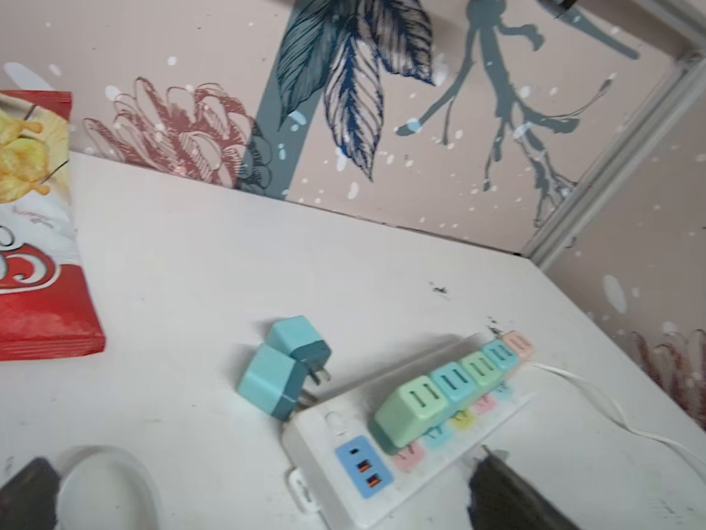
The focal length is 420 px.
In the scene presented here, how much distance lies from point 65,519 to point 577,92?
85.6 cm

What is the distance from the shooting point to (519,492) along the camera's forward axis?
9.1cm

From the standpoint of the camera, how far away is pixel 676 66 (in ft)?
2.629

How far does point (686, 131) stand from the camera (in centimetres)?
80.1

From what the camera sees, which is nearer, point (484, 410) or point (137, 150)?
point (484, 410)

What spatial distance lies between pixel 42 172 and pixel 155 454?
0.826 ft

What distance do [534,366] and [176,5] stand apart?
1.987 ft

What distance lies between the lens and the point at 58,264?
11.50 inches

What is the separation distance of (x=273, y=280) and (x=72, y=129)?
0.320 m

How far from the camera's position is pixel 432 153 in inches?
28.87

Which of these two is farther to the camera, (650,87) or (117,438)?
(650,87)

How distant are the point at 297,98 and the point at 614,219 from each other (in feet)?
2.063

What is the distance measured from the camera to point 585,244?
912mm

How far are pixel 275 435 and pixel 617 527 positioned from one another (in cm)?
32.9

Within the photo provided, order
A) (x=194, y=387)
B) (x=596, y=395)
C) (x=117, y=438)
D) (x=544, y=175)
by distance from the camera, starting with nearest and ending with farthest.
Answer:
(x=117, y=438), (x=194, y=387), (x=596, y=395), (x=544, y=175)

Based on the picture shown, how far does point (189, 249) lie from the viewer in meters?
0.424

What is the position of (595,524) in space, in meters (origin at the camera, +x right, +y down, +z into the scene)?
(0.203, 0.210, 0.439)

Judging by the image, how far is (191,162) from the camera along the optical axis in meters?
0.559

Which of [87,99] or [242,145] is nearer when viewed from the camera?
[87,99]

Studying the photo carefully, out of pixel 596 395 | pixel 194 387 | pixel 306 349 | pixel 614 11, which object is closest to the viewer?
pixel 194 387

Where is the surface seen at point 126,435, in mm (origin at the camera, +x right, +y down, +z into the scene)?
(-149, 105, 257)

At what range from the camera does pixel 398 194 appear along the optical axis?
2.472 ft

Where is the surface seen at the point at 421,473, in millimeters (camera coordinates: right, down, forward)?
(44, 139, 331)
